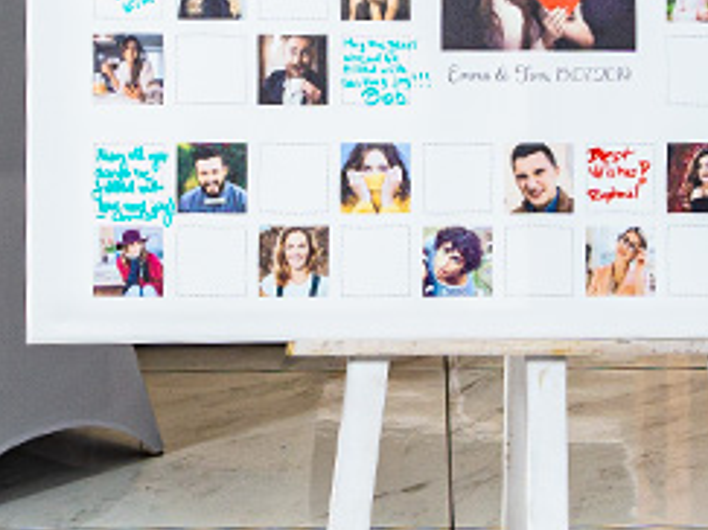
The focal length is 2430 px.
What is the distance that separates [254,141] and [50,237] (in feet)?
0.65

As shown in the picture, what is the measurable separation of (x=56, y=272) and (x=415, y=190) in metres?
0.32

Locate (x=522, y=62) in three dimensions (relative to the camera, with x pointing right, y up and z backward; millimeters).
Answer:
(148, 177, -2118)

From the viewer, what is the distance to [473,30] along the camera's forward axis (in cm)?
212

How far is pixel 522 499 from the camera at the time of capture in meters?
2.53

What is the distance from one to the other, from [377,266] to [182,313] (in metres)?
0.18

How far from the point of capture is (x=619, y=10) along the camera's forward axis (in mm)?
2113

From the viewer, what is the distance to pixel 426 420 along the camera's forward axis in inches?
145

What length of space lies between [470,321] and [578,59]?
9.8 inches

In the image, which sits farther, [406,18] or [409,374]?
[409,374]

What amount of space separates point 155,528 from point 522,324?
1278mm

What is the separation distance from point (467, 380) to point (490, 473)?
44cm

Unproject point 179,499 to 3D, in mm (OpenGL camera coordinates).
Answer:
(-241, -325, -3408)

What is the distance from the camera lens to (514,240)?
7.01 ft

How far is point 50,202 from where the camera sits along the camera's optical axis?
2.15 m

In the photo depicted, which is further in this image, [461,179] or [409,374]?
[409,374]

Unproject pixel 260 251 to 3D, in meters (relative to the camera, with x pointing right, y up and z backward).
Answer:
(-0.08, 0.01, -2.14)

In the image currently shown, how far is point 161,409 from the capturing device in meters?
3.79

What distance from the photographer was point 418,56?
212cm

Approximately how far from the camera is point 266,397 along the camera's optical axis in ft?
12.5
